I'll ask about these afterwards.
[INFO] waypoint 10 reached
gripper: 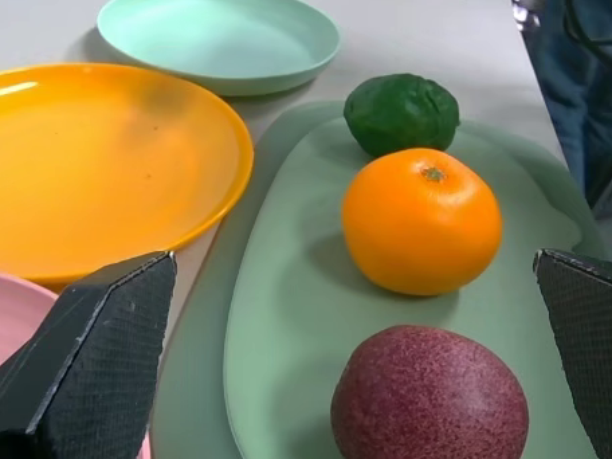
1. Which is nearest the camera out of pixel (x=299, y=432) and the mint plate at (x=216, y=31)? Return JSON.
{"result": "pixel (x=299, y=432)"}
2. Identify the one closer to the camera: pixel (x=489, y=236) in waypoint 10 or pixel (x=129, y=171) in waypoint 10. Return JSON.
{"result": "pixel (x=489, y=236) in waypoint 10"}
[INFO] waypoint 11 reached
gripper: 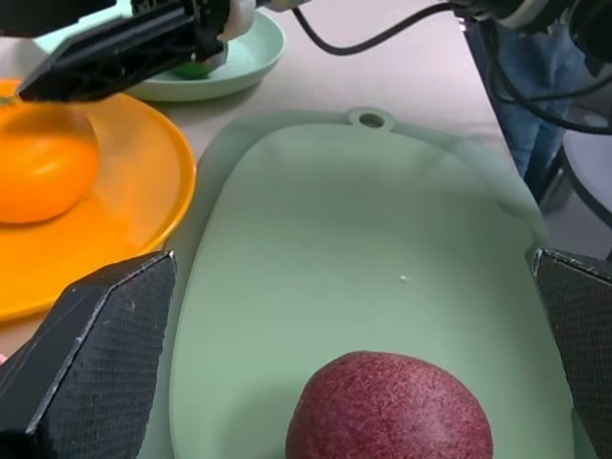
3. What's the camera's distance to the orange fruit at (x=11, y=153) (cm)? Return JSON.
{"result_cm": 23.4}
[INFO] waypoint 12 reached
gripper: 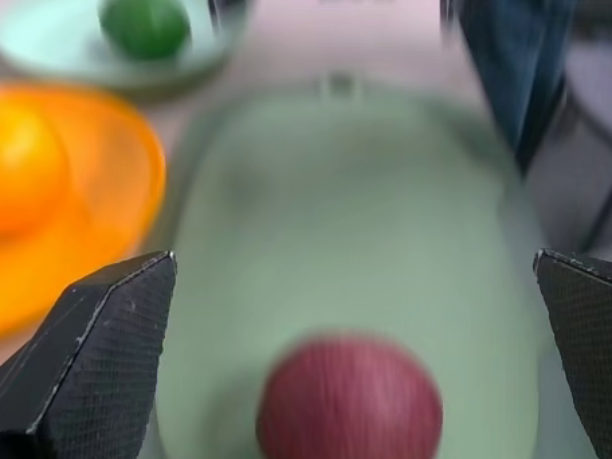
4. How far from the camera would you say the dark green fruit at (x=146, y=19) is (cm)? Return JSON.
{"result_cm": 36.9}
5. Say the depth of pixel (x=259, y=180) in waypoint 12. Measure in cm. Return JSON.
{"result_cm": 30.6}
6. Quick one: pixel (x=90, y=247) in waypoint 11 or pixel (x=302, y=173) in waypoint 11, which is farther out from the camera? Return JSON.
{"result": "pixel (x=302, y=173) in waypoint 11"}
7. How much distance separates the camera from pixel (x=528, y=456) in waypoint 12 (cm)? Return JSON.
{"result_cm": 20.0}
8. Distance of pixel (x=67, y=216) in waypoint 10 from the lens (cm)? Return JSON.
{"result_cm": 27.2}
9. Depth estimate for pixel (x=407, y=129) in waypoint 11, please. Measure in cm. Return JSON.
{"result_cm": 39.1}
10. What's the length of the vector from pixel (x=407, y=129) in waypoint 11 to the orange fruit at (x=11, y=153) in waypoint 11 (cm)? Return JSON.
{"result_cm": 26.2}
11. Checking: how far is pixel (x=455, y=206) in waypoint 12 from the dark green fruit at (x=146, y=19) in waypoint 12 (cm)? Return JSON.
{"result_cm": 24.7}
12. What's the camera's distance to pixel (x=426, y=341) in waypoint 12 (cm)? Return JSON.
{"result_cm": 23.4}
